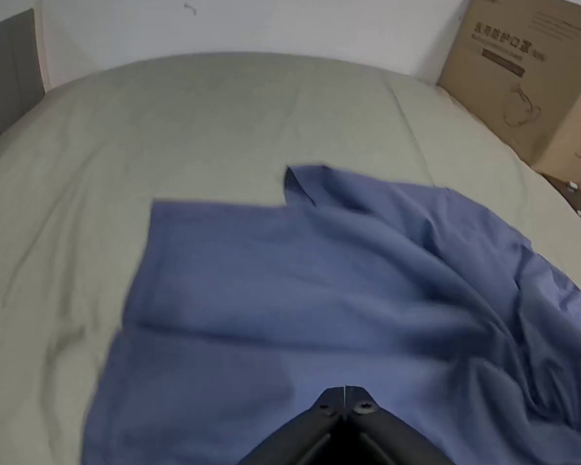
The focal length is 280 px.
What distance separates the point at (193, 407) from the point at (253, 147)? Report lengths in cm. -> 30.8cm.
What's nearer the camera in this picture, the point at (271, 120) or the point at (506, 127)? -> The point at (271, 120).
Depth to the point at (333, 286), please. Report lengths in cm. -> 20.7cm.
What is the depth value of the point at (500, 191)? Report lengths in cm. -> 37.8cm.
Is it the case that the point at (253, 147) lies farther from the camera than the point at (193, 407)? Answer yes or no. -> Yes.
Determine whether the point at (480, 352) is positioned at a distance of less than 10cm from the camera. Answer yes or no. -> No.
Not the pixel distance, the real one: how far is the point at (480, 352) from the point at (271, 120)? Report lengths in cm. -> 41.8cm.
